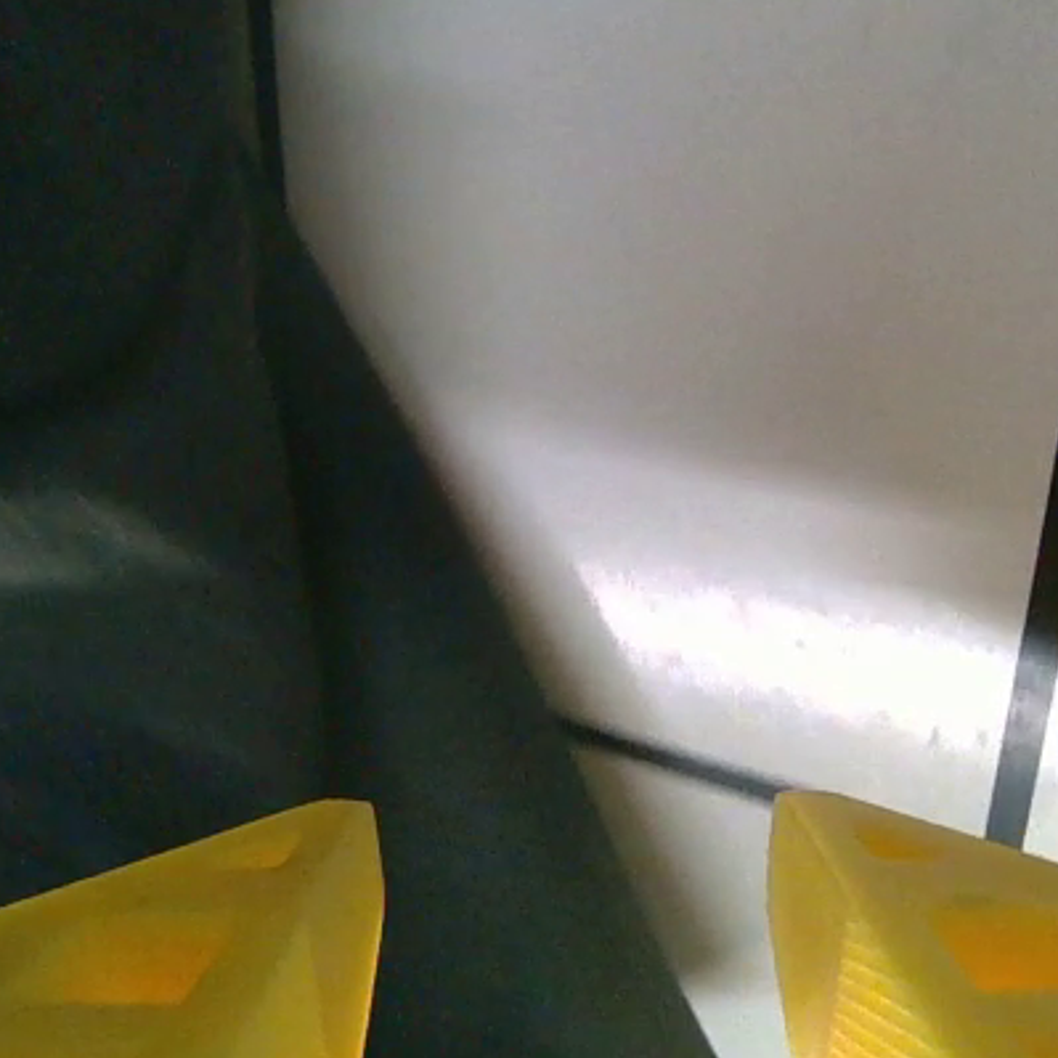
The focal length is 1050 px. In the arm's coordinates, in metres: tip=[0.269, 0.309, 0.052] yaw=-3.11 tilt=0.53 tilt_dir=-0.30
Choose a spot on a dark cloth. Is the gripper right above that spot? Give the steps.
Dark cloth: at (94, 574)
Where the gripper would land: (732, 659)
Error right in the image: about -0.076 m
Error up in the image: about 0.008 m
Image right, in the arm's axes = (cos(yaw), sin(yaw)) = (cos(-3.11), sin(-3.11)) = (-1.000, -0.032)
Image up, in the arm's axes = (-sin(yaw), cos(yaw)) = (0.032, -1.000)
Move = error right * image right + error up * image up = -0.076 * (-1.000, -0.032) + 0.008 * (0.032, -1.000) = (0.076, -0.006) m
Goal = tip + move = (0.269, 0.309) + (0.076, -0.006) = (0.345, 0.303) m
Length of the move = sqrt(0.076^2 + (-0.006)^2) = 0.076 m
Lined up (within 0.02 m)? 0.076 >= 0.02, so no
